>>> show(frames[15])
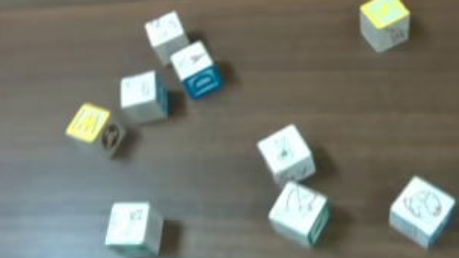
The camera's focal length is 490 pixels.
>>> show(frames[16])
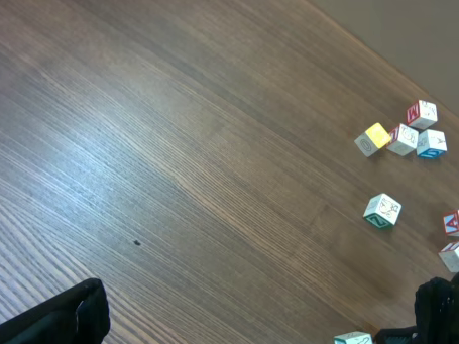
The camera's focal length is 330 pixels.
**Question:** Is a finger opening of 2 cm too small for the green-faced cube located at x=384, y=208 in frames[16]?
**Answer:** yes

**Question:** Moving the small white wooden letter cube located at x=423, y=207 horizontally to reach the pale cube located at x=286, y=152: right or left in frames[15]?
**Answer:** left

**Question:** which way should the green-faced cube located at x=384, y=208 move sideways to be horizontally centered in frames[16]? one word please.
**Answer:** left

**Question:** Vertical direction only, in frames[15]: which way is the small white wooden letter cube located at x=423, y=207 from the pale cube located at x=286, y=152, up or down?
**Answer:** down

